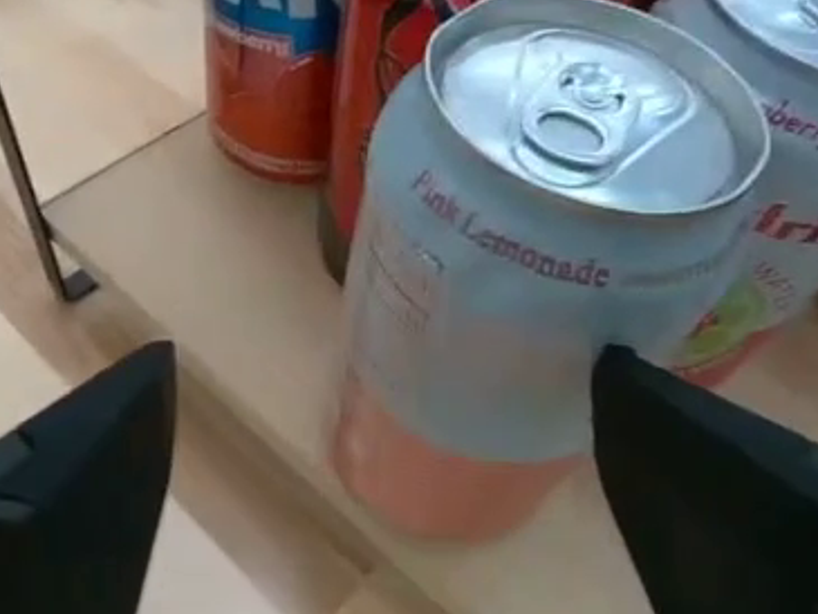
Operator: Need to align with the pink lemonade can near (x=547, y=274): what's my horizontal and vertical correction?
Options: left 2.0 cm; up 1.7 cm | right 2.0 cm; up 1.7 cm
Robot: right 2.0 cm; up 1.7 cm
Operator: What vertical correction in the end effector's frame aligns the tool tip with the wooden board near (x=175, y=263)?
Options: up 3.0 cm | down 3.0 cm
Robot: down 3.0 cm
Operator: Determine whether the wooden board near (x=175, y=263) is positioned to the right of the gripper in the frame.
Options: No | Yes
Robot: No
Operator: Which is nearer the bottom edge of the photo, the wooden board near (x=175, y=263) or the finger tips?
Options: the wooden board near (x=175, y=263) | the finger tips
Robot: the finger tips
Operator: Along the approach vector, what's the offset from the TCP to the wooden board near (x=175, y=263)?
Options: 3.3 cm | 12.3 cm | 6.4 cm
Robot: 12.3 cm
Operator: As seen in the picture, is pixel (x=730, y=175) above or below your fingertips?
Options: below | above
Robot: above
